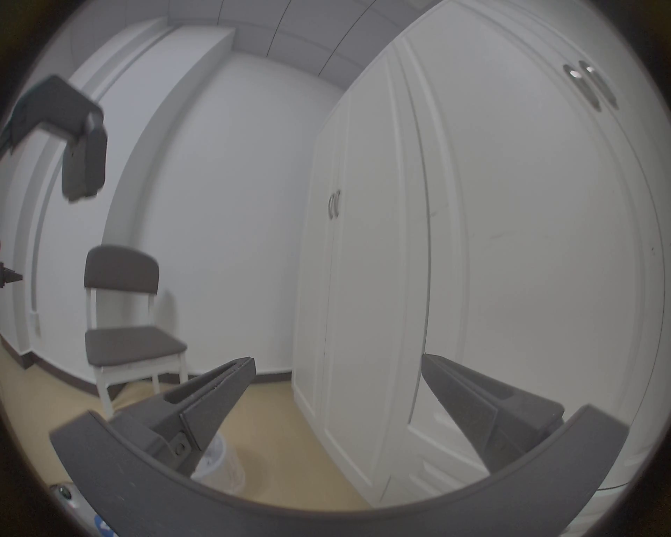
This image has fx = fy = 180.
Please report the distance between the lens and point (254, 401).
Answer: 85.4 cm
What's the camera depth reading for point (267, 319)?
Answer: 110.6 cm
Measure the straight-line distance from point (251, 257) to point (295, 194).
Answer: 54.9 cm
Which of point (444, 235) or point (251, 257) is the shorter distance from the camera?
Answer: point (444, 235)
